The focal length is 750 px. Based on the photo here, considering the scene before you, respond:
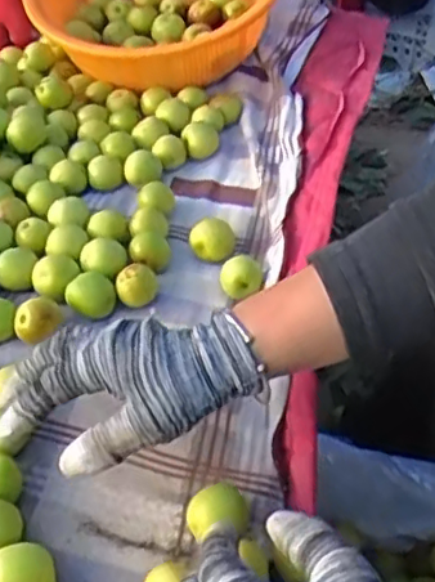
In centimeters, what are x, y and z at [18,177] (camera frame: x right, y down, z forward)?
(-16.9, -9.7, 63.9)

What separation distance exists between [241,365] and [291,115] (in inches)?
13.93

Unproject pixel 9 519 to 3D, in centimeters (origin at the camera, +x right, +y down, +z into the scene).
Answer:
(-11.5, 12.6, 42.6)

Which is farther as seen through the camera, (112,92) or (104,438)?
(112,92)

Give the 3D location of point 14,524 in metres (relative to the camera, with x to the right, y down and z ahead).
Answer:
(-0.112, 0.129, 0.427)

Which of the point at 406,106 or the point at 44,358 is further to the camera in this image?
the point at 406,106

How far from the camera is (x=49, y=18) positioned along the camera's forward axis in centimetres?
78.9

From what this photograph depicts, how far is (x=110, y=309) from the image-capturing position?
1.815 feet

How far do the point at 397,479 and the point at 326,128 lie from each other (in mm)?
299

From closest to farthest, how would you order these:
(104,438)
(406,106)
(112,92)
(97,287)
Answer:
(104,438) → (97,287) → (112,92) → (406,106)

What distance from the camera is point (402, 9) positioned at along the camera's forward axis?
140.4 cm

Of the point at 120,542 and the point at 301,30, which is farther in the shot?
the point at 301,30

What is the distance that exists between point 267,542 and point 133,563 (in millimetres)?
76

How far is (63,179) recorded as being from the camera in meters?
0.646

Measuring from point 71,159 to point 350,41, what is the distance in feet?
1.071

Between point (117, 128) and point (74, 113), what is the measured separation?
5.5cm

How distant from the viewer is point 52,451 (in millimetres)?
481

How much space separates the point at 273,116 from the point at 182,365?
0.372 m

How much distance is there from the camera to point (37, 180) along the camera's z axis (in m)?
0.640

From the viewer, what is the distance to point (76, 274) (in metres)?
0.565

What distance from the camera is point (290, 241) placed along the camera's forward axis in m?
0.555

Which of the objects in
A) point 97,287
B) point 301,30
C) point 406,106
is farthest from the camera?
point 406,106

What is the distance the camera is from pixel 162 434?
40.2cm
